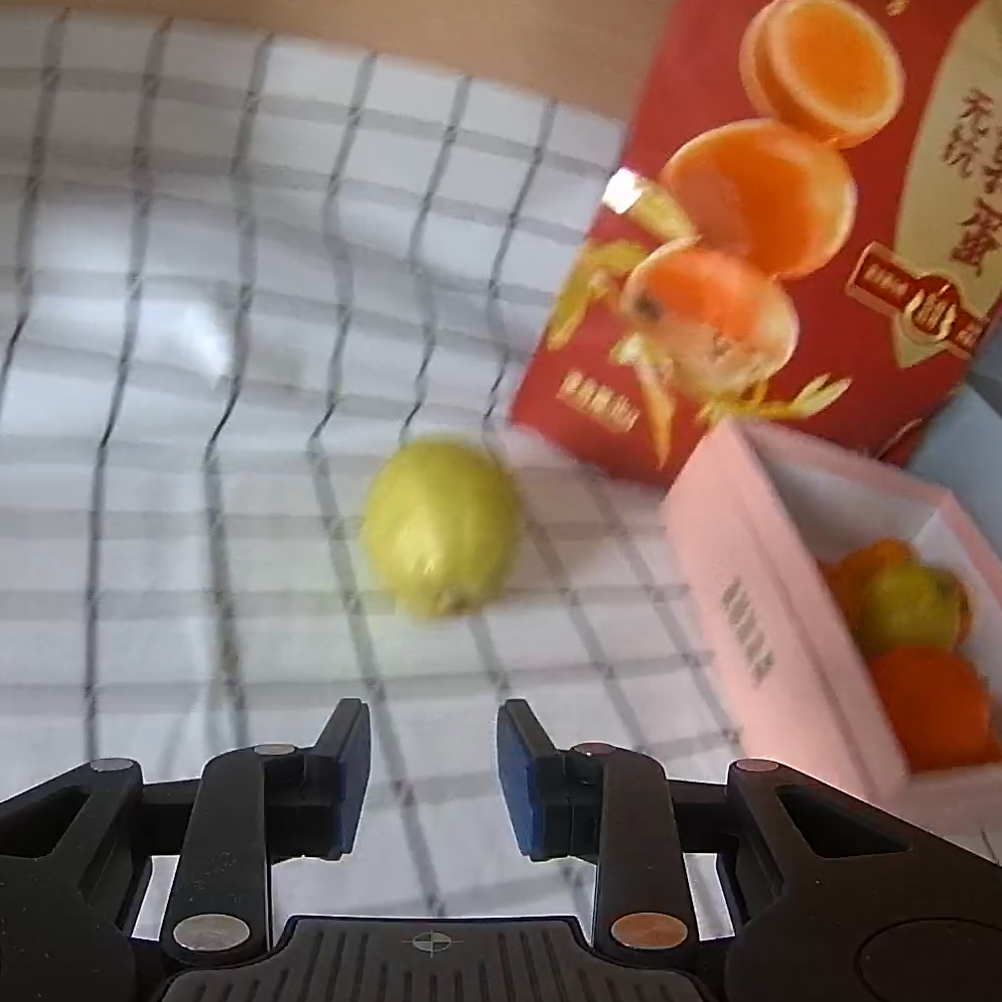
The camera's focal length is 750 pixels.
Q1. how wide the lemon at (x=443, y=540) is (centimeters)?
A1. 5.7 centimeters

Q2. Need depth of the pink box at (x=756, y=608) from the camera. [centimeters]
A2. 28.8 centimeters

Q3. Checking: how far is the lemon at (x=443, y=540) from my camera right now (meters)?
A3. 0.253 meters

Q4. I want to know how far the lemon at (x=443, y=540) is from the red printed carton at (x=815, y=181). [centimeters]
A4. 23.2 centimeters

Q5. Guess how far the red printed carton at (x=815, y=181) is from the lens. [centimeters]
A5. 27.2 centimeters

